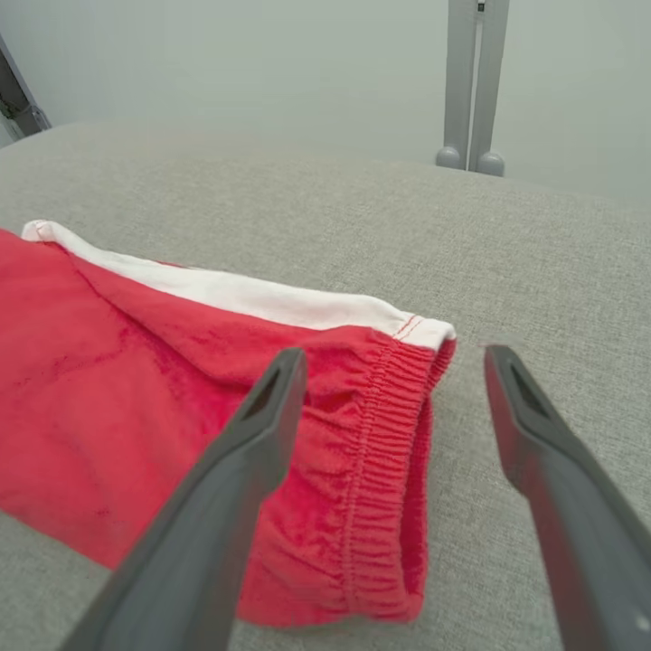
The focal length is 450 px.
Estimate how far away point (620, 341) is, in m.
0.227
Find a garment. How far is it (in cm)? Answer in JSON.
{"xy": [97, 397], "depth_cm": 19.7}
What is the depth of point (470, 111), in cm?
65.1
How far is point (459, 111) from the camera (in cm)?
65.9
